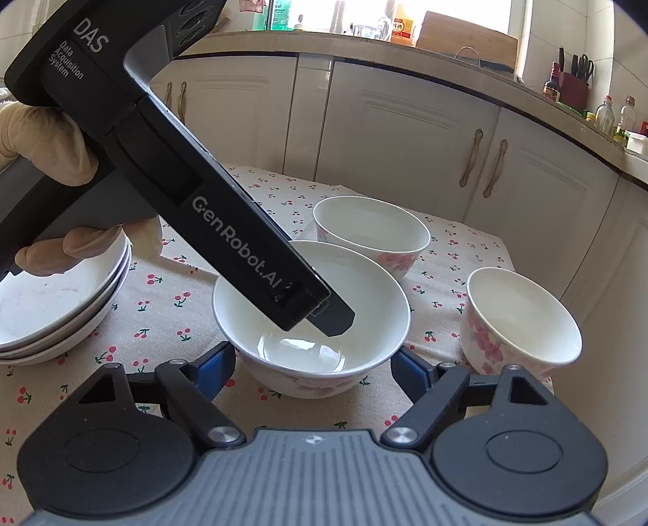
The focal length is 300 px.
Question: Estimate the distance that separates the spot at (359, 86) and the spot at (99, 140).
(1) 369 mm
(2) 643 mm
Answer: 2

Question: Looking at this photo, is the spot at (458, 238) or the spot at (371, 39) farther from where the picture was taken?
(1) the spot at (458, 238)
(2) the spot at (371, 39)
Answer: 2

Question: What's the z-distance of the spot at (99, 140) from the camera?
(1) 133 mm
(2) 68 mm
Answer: 2

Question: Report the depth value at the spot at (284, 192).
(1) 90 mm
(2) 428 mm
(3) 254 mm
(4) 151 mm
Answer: 2

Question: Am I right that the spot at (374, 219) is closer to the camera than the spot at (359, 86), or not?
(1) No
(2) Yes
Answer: 2

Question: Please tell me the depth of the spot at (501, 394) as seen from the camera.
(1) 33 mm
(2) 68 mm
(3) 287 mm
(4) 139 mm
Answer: 2

